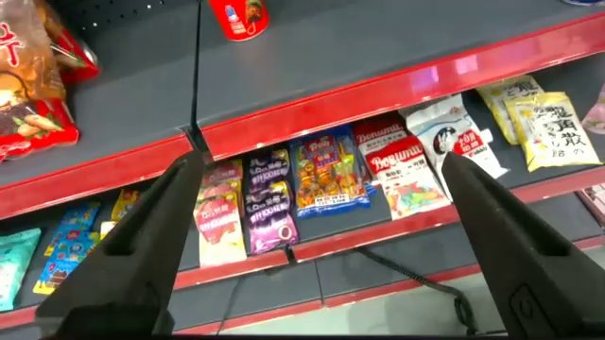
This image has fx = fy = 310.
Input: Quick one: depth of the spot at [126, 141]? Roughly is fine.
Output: 354 millimeters
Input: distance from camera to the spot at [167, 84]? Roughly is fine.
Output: 398 millimeters
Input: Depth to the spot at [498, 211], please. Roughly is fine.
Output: 91 millimeters
